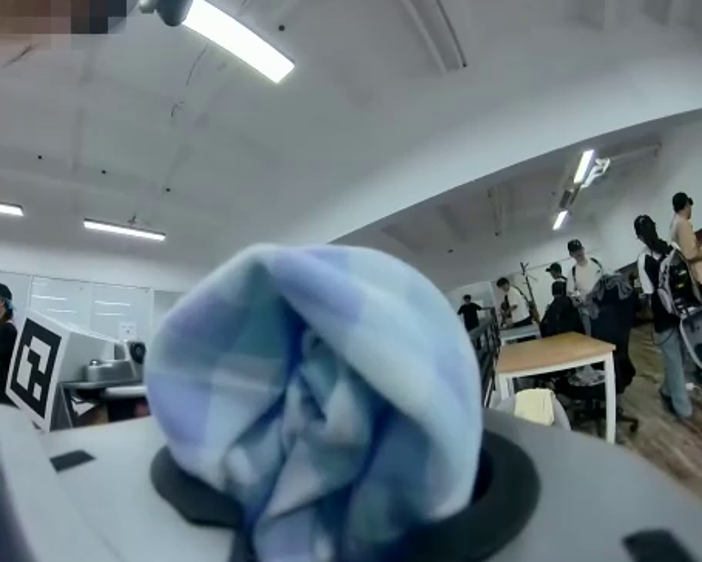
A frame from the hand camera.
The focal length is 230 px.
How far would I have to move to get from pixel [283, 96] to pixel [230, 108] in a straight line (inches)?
Close to 23.4 in.
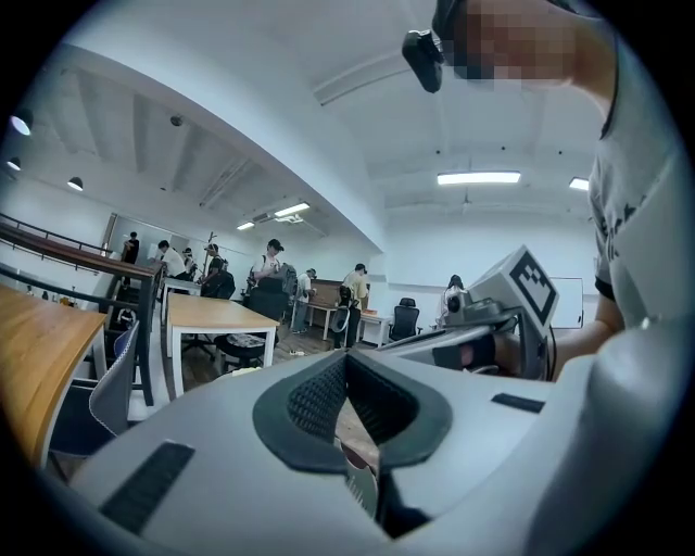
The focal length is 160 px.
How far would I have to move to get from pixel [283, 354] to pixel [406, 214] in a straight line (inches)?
Close to 143.9 in.
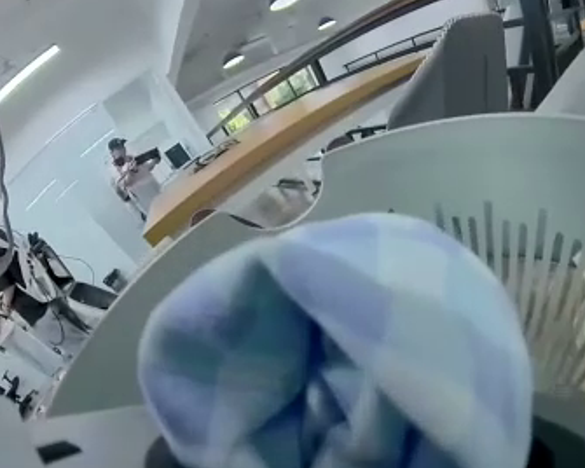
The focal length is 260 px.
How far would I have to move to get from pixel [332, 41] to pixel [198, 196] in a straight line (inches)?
Close to 53.0 in.
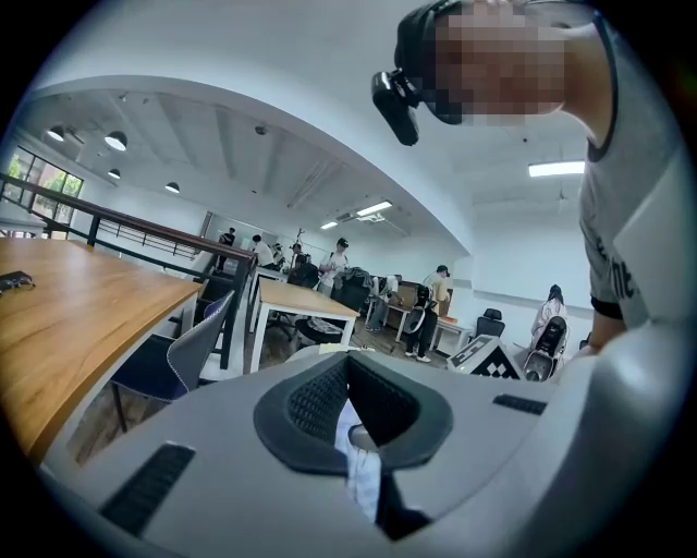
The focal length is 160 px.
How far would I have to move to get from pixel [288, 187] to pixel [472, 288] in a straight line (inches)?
Close to 219.9 in.
